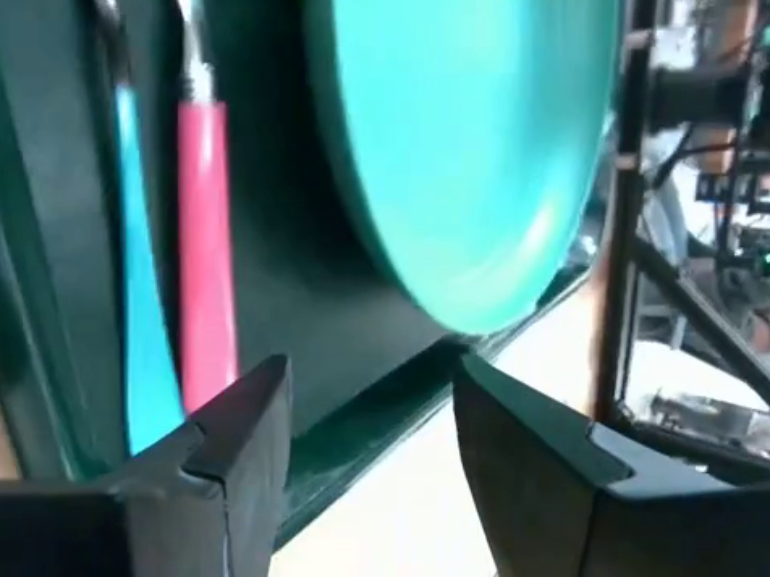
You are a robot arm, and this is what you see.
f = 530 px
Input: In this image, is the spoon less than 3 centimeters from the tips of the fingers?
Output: No.
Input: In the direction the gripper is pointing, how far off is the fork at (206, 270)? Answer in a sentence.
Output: Only counting the approach direction, the fork is forward of the fingertip plane by 4.6 centimeters.
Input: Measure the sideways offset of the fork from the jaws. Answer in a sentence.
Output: The arm's lateral step to align the jaws with the fork is 4.7 centimeters left.
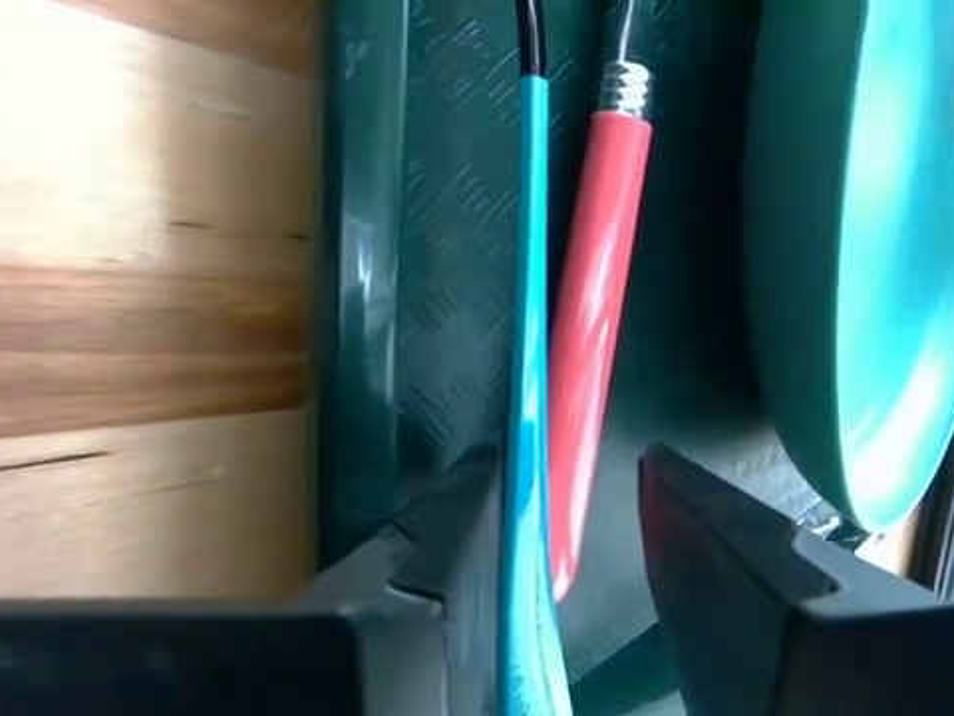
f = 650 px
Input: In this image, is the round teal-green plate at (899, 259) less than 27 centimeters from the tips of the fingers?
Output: Yes.
